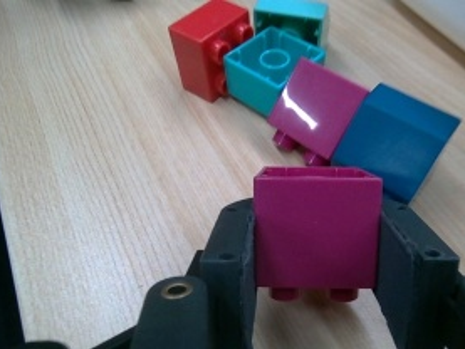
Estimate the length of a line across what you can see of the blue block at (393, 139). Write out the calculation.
Actual span ≈ 3.0 cm
Edges: (355, 117), (433, 162)
Span in pixels = sqrt((433 - 355)^2 + (162 - 117)^2) = 90 px
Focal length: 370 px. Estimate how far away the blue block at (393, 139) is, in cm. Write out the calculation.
Depth = focal length * actual span / span in pixels = 370 * 3.0 / 90 = 12.3 cm
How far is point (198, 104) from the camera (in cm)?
16.9
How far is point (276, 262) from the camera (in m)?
0.088
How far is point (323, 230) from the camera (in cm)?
8.7
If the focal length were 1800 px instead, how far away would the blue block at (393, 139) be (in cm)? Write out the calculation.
Depth = focal length * actual span / span in pixels = 1800 * 3.0 / 90 = 60.0 cm
